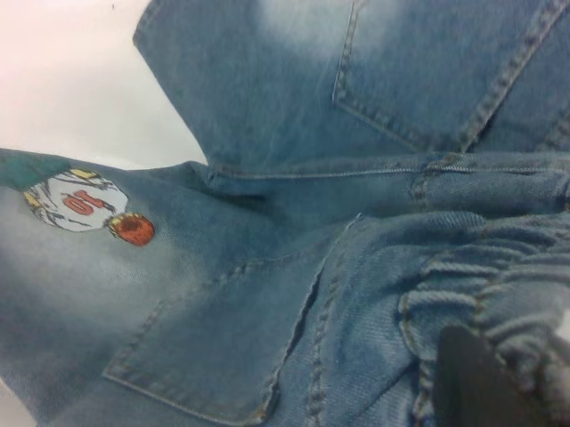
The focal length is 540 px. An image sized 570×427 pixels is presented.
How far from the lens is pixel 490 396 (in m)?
0.093

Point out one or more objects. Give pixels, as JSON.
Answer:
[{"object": "back pocket", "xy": [222, 347]}]

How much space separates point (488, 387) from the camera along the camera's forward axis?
96 mm
